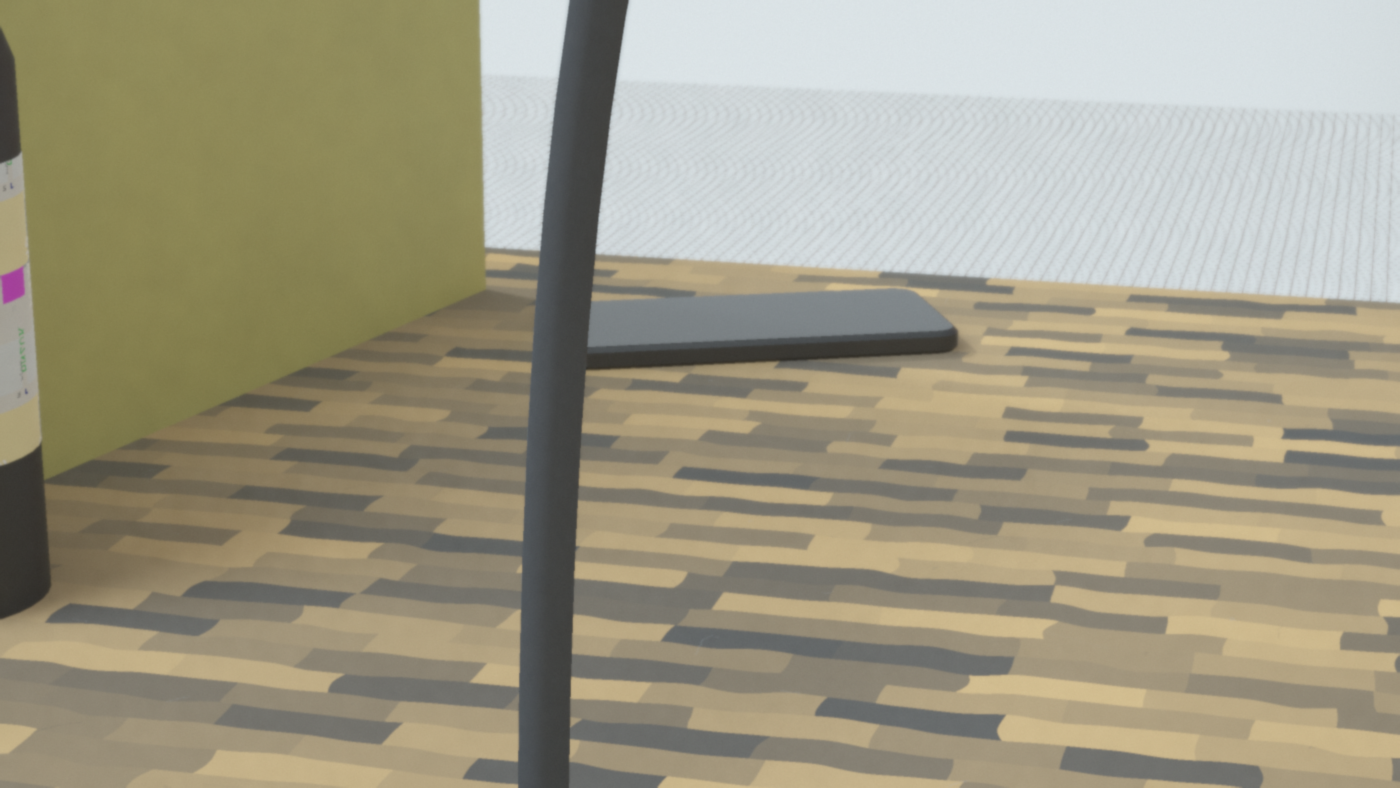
Question: Which of the two, the surface at x=507, y=195 or the phone near x=764, y=328, is further from the camera?
Answer: The surface at x=507, y=195.

Question: which one closer to camera, the surface at x=285, y=157 or the surface at x=206, y=680?
Answer: The surface at x=206, y=680.

Question: Depth to the surface at x=716, y=330, please.
Answer: About 913 mm.

Question: Distance of the surface at x=848, y=294 from the lens?
Answer: About 965 mm.

Question: Is the surface at x=87, y=272 further back in the scene than the surface at x=725, y=162? Reply YES or NO.
Answer: NO.

Question: Estimate the distance that separates the surface at x=206, y=680 and the phone near x=764, y=328.
Answer: About 335 mm.

